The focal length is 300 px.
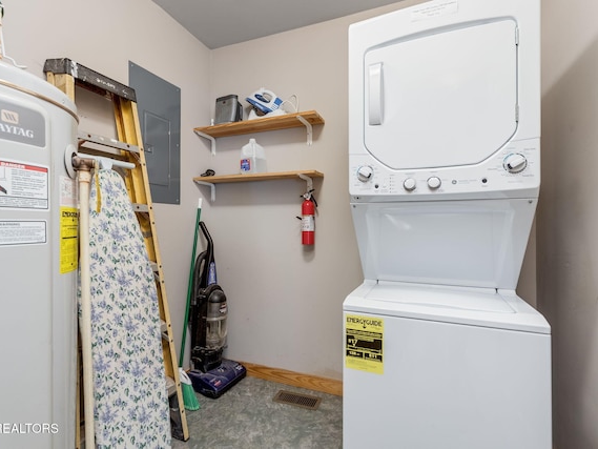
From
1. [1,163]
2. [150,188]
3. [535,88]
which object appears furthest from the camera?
[150,188]

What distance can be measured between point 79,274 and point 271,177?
50.1 inches

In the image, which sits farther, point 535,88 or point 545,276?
point 545,276

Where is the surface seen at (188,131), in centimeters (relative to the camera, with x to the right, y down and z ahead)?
(-83, -70, 224)

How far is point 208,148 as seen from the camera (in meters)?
2.43

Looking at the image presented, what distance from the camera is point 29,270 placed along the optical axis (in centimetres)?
86

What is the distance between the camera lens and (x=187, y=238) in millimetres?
2230

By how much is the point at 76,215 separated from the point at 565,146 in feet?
6.36

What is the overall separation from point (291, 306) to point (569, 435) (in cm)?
154

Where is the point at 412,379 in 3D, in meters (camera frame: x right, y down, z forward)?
(0.37, 0.50, 0.96)

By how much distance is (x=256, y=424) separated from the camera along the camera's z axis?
1.73 metres

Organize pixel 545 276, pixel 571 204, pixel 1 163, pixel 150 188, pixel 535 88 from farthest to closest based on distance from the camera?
pixel 150 188 → pixel 545 276 → pixel 571 204 → pixel 535 88 → pixel 1 163

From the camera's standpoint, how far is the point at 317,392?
2.07m

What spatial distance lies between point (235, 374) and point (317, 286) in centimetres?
88

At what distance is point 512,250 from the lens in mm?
1110

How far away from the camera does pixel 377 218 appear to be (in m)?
1.24

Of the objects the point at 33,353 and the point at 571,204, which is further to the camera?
the point at 571,204

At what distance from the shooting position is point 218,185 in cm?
242

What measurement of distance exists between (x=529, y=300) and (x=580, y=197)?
31.6 inches

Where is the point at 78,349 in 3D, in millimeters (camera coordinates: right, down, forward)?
(-891, 504, 1195)

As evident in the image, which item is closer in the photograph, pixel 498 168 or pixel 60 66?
pixel 498 168

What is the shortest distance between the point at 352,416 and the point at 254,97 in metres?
1.96

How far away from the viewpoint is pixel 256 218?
2290mm
